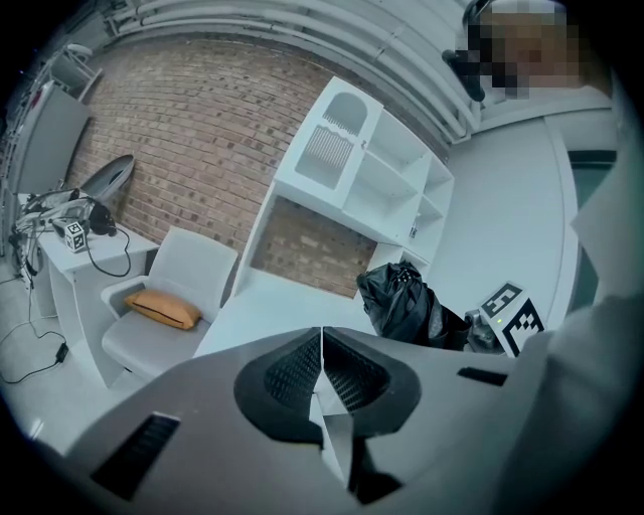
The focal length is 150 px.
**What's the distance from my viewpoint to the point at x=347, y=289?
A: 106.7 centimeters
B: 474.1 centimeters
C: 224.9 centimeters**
A

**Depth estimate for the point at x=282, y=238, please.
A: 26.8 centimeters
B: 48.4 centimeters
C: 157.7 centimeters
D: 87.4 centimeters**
D

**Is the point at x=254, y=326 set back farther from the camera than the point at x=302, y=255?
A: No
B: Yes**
A

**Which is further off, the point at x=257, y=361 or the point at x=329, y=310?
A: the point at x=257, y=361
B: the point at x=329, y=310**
B

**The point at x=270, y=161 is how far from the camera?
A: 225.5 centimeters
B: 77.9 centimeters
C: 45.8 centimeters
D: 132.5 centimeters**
B

